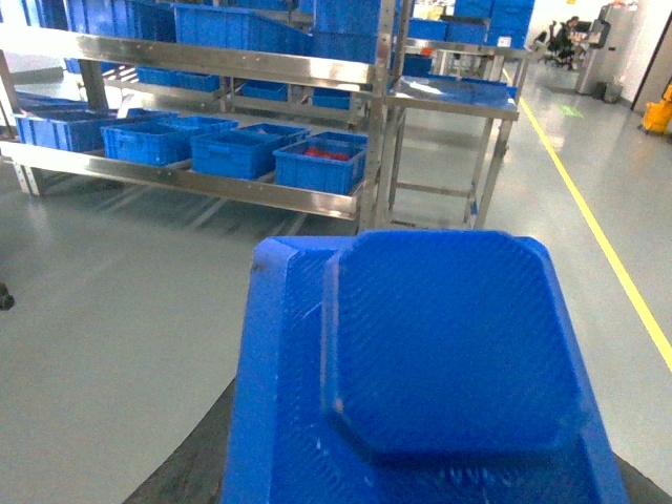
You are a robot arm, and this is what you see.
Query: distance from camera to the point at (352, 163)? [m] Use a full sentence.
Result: From the viewpoint of this photo, the point at (352, 163) is 1.85 m away.
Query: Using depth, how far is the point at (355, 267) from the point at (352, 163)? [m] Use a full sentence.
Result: A straight line from the point at (355, 267) to the point at (352, 163) would be 1.84 m long.
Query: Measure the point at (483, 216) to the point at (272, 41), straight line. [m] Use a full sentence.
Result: distance from the point at (483, 216) to the point at (272, 41) is roughly 1.25 m
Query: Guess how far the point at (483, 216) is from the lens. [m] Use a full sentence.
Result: From where the picture was taken, the point at (483, 216) is about 1.95 m away.
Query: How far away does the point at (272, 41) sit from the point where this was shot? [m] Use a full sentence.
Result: The z-distance from the camera to the point at (272, 41) is 1.91 m.
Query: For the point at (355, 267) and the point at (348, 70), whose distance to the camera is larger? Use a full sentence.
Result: Looking at the point at (355, 267) and the point at (348, 70), the one further back is the point at (348, 70).
